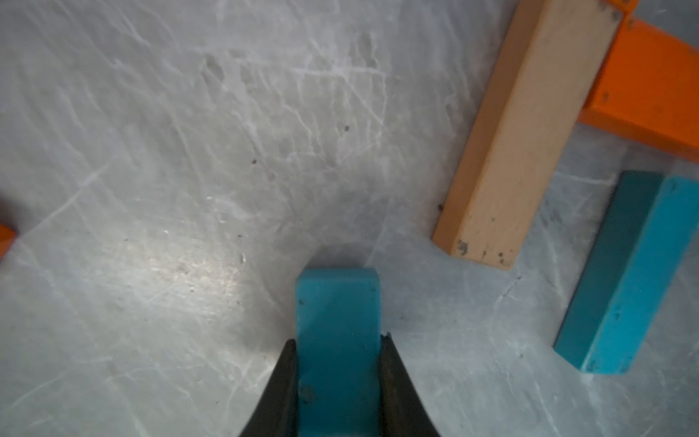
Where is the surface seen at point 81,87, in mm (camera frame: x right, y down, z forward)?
(-80, -36, 75)

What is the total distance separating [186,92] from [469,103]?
101mm

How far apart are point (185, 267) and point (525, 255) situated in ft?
0.482

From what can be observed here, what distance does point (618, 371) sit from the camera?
4.74 inches

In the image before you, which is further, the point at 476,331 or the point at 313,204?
the point at 476,331

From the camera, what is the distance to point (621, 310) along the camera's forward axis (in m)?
0.113

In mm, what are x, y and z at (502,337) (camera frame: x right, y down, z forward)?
(81, 59, 124)

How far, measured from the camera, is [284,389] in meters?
0.069

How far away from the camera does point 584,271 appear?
0.402ft

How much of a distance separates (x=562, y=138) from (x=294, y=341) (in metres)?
0.120

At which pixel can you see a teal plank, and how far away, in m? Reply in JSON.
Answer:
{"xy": [336, 299], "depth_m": 0.086}

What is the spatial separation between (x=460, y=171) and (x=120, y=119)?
0.119 meters

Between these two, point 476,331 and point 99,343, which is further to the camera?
point 476,331

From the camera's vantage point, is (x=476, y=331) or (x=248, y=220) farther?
(x=476, y=331)

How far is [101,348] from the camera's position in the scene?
0.308 ft

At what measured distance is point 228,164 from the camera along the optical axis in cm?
8.6

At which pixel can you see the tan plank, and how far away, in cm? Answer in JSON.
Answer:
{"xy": [522, 144], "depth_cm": 8.7}

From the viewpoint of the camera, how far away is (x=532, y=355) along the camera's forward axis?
130mm

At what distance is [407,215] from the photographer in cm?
10.1
